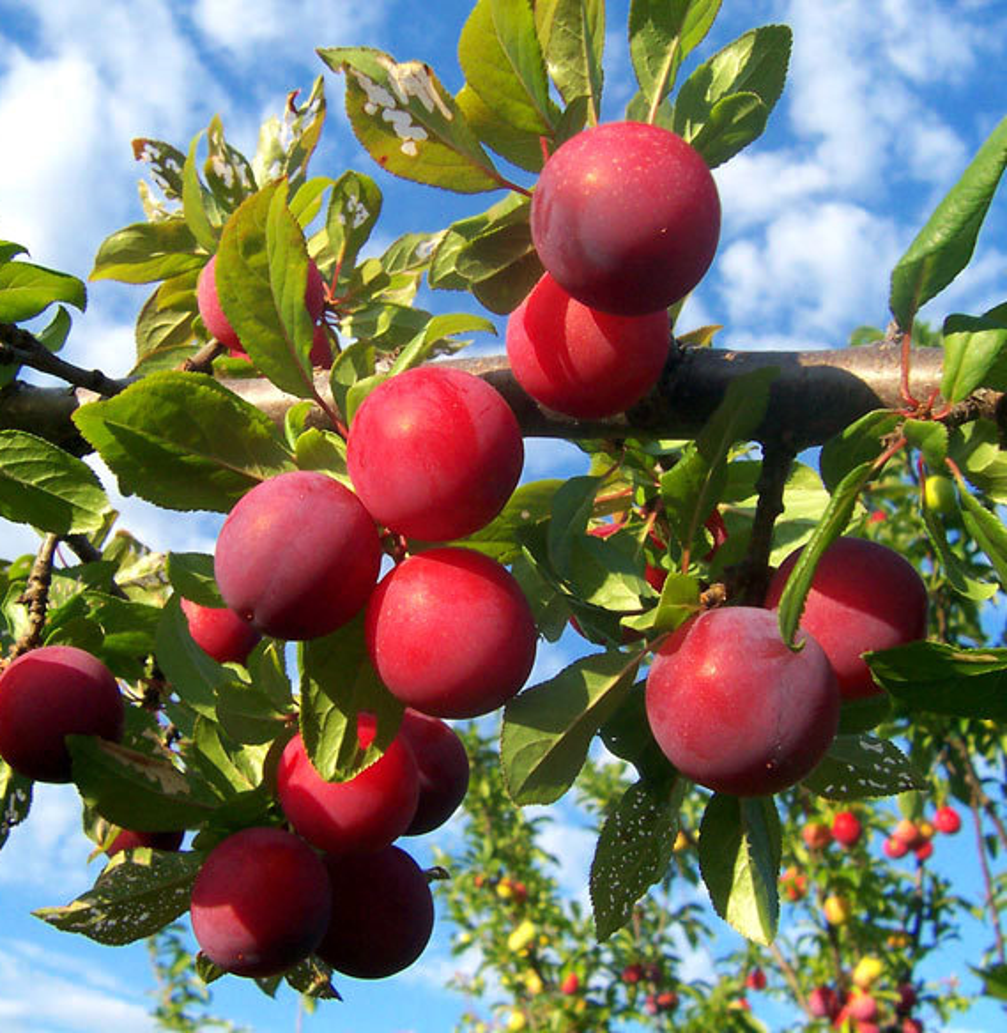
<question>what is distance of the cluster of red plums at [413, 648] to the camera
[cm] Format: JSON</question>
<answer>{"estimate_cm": 32.7}</answer>
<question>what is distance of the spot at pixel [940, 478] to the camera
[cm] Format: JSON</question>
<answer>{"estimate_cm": 35.9}</answer>
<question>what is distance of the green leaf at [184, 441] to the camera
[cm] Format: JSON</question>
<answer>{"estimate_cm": 34.9}</answer>
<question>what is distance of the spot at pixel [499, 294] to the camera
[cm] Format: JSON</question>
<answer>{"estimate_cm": 39.0}</answer>
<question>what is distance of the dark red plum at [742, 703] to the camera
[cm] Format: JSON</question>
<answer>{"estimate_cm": 33.3}</answer>
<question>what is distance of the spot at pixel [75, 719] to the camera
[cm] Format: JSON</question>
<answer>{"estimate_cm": 42.3}</answer>
